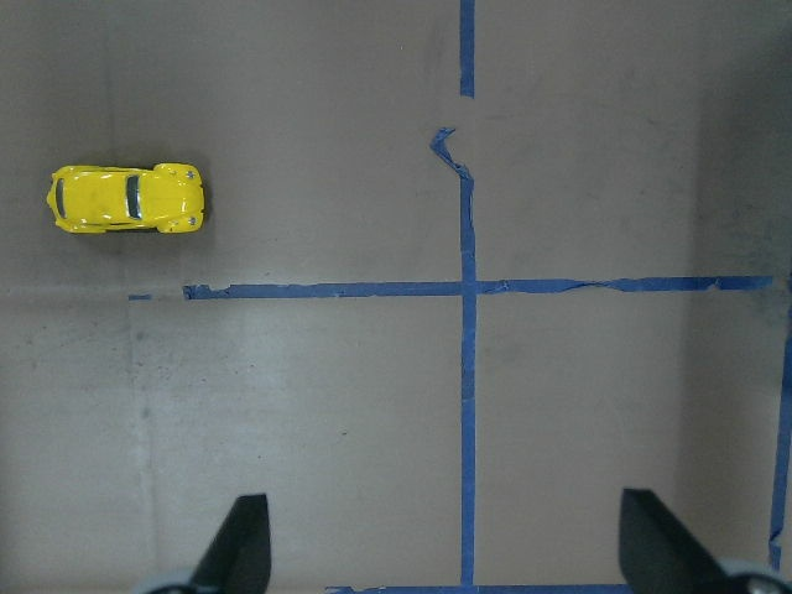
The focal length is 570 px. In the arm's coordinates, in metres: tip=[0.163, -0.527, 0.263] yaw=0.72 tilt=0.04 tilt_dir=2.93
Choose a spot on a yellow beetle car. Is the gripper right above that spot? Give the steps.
Yellow beetle car: at (92, 198)
Going straight down, the gripper lands at: (424, 351)
Gap right in the image: about -0.218 m
Gap up in the image: about 0.114 m
Image right, in the arm's axes = (cos(yaw), sin(yaw)) = (cos(0.72), sin(0.72)) = (0.752, 0.659)
Image up, in the arm's axes = (-sin(yaw), cos(yaw)) = (-0.659, 0.752)
Move = gap right * image right + gap up * image up = -0.218 * (0.752, 0.659) + 0.114 * (-0.659, 0.752) = (-0.239, -0.058) m
Target = tip + move = (0.163, -0.527) + (-0.239, -0.058) = (-0.076, -0.585) m
Length of the move = sqrt((-0.239)^2 + (-0.058)^2) = 0.246 m
Lined up (within 0.02 m)? 0.246 >= 0.02, so no
